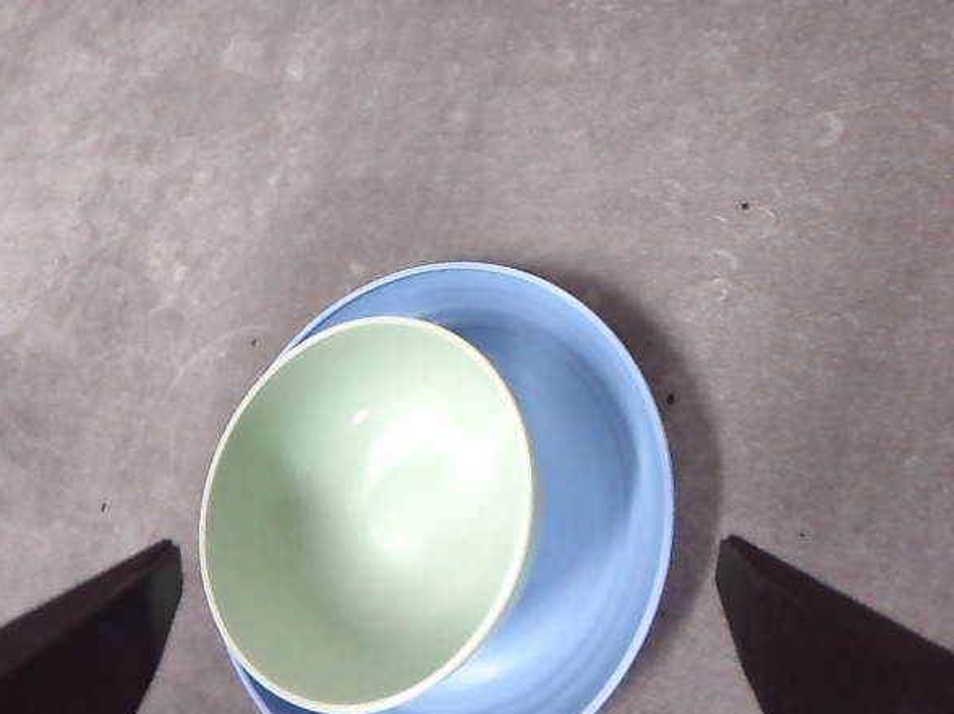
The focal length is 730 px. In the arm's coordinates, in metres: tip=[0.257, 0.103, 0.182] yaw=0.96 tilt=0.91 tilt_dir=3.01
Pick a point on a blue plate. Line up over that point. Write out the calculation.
Blue plate: at (559, 654)
Going straight down, the gripper lands at: (685, 635)
Offset right in the picture ≈ -0.043 m
Offset up in the picture ≈ -0.007 m
Picture right, in the arm's axes = (cos(yaw), sin(yaw)) = (cos(0.96), sin(0.96)) = (0.574, 0.819)
Picture up, in the arm's axes = (-sin(yaw), cos(yaw)) = (-0.819, 0.574)
Move = offset right × picture right + offset up × picture up = -0.043 × (0.574, 0.819) + (-0.007) × (-0.819, 0.574) = (-0.019, -0.039) m
Target = tip + move = (0.257, 0.103) + (-0.019, -0.039) = (0.238, 0.064) m
Length of the move = √((-0.019)² + (-0.039)²) = 0.043 m
Lined up to begin with (within 0.02 m)? 0.043 ≥ 0.02, so no
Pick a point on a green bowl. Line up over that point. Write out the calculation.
Green bowl: at (368, 501)
Going straight down, the gripper lands at: (685, 635)
Offset right in the picture ≈ -0.108 m
Offset up in the picture ≈ 0.050 m
Picture right, in the arm's axes = (cos(yaw), sin(yaw)) = (cos(0.96), sin(0.96)) = (0.574, 0.819)
Picture up, in the arm's axes = (-sin(yaw), cos(yaw)) = (-0.819, 0.574)
Move = offset right × picture right + offset up × picture up = -0.108 × (0.574, 0.819) + 0.050 × (-0.819, 0.574) = (-0.103, -0.060) m
Target = tip + move = (0.257, 0.103) + (-0.103, -0.060) = (0.154, 0.043) m
Length of the move = √((-0.103)² + (-0.060)²) = 0.119 m
Lined up to begin with (within 0.02 m)? 0.119 ≥ 0.02, so no
